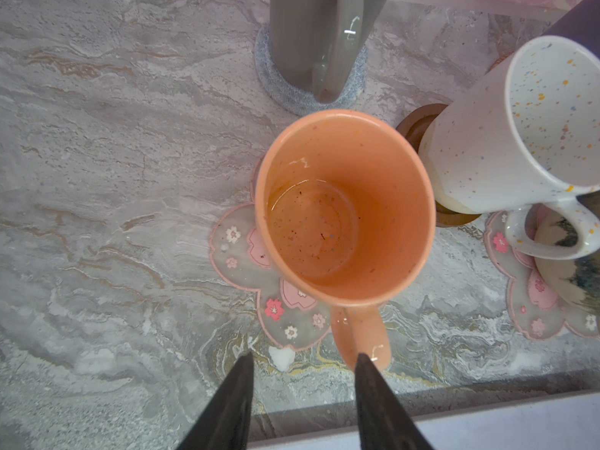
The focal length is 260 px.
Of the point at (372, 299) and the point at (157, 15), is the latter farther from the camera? Yes.
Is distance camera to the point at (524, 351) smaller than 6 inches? No.
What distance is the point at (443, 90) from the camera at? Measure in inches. 10.1 inches.
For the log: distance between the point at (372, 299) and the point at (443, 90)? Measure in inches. 9.5 inches.
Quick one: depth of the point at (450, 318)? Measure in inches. 8.9 inches.
